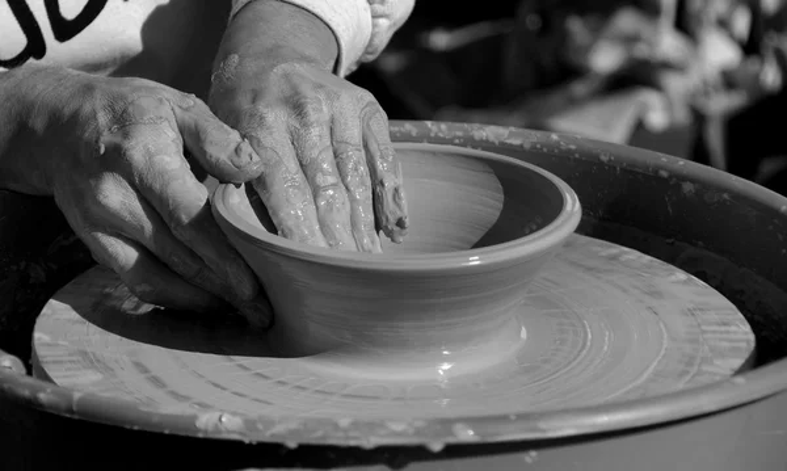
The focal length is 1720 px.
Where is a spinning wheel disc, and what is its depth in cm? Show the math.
Location: (554, 361)
Edge pixels: (40, 366), (753, 340)
Size in the image = √((753 - 40)² + (366 - 340)²) = 713 px
True size ≈ 35.5 cm
Depth = focal length · true size / size in the image = 1720 · 35.5 / 713 = 85.6 cm
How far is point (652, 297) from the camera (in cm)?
92.4
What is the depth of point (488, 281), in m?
0.816
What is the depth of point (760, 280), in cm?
96.6
